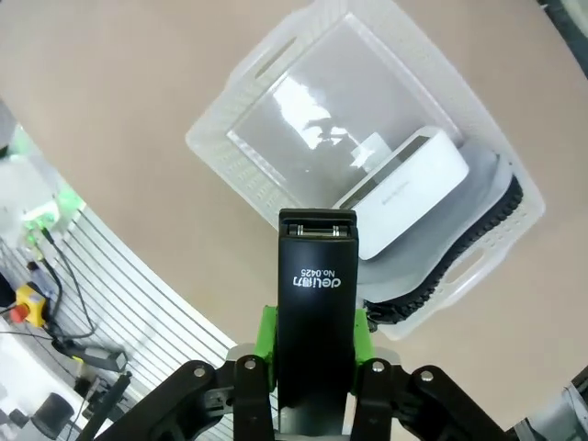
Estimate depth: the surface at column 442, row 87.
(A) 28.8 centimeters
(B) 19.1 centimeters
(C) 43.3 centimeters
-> A
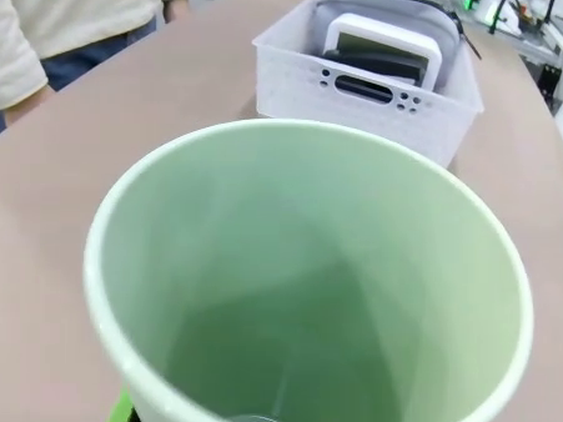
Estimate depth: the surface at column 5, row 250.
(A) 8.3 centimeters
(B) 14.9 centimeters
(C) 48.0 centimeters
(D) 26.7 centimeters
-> D
